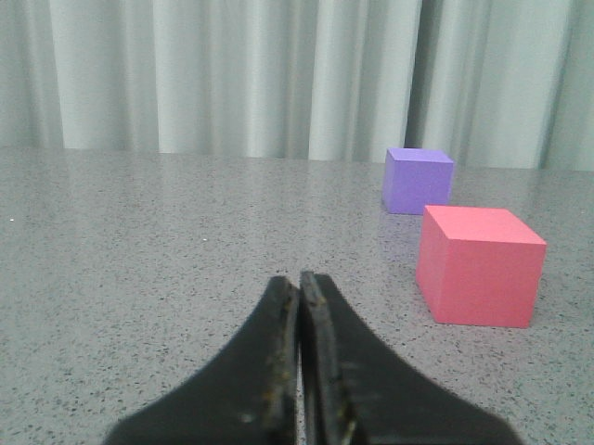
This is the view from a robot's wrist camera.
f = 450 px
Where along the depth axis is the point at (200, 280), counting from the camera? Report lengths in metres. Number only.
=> 0.336
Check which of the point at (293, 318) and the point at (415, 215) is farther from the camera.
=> point at (415, 215)
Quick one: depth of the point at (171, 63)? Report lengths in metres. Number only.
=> 0.671
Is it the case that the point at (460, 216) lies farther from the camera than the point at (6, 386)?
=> Yes.
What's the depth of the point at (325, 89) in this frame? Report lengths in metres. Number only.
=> 0.676
